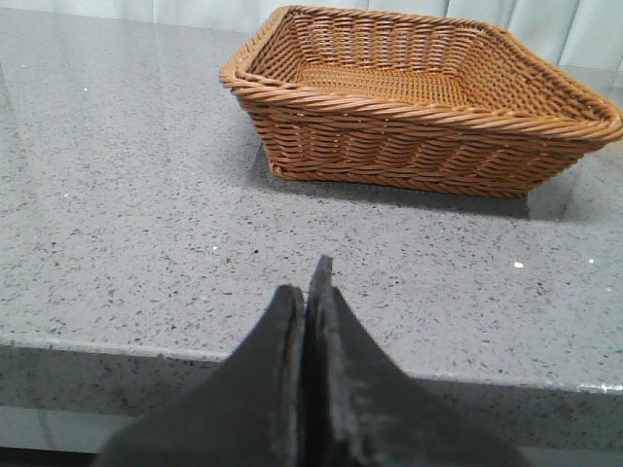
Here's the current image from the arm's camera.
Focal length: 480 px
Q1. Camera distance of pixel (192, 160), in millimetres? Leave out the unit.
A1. 327

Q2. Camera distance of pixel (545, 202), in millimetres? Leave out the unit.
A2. 319

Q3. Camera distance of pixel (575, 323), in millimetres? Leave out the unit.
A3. 217

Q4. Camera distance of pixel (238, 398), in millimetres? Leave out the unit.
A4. 61

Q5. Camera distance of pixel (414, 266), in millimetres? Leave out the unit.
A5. 243

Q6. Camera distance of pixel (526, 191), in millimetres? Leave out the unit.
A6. 311

